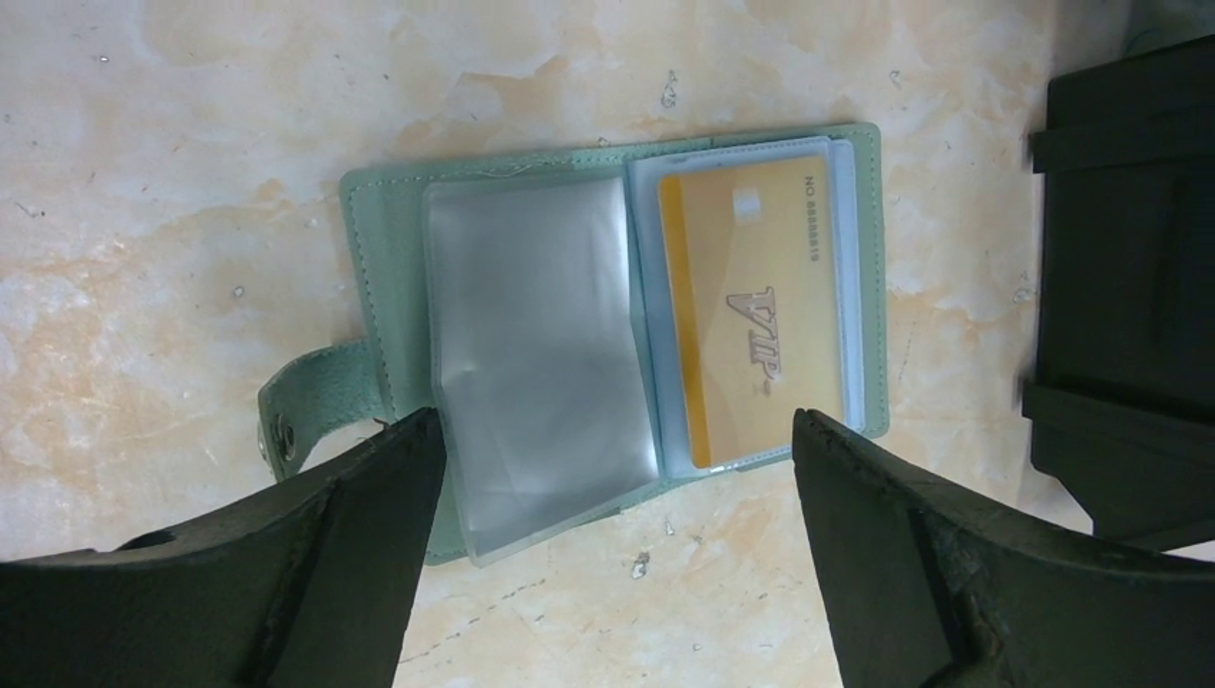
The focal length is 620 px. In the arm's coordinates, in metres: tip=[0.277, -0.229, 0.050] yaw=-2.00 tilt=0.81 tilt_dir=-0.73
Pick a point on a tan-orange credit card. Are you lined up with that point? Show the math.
Tan-orange credit card: pixel (748, 211)
Where the gripper would land, going straight down: (591, 404)
Error right in the picture ≈ 0.046 m
Error up in the picture ≈ 0.054 m
Picture right, in the arm's axes = (cos(yaw), sin(yaw)) = (cos(-2.00), sin(-2.00)) = (-0.416, -0.909)
Picture up, in the arm's axes = (-sin(yaw), cos(yaw)) = (0.909, -0.416)
Move = error right × picture right + error up × picture up = 0.046 × (-0.416, -0.909) + 0.054 × (0.909, -0.416) = (0.030, -0.064) m
Goal = tip + move = (0.277, -0.229) + (0.030, -0.064) = (0.307, -0.293) m
Length of the move = √(0.030² + (-0.064)²) = 0.071 m
Lined up (within 0.02 m)? 0.071 ≥ 0.02, so no
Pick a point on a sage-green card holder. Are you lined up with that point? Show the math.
Sage-green card holder: pixel (360, 380)
Where the gripper would land, going straight down: (591, 404)
Error right in the picture ≈ -0.061 m
Error up in the picture ≈ 0.007 m
Picture right, in the arm's axes = (cos(yaw), sin(yaw)) = (cos(-2.00), sin(-2.00)) = (-0.416, -0.909)
Picture up, in the arm's axes = (-sin(yaw), cos(yaw)) = (0.909, -0.416)
Move = error right × picture right + error up × picture up = -0.061 × (-0.416, -0.909) + 0.007 × (0.909, -0.416) = (0.032, 0.053) m
Goal = tip + move = (0.277, -0.229) + (0.032, 0.053) = (0.309, -0.176) m
Length of the move = √(0.032² + 0.053²) = 0.062 m
Lined up (within 0.02 m)? 0.062 ≥ 0.02, so no
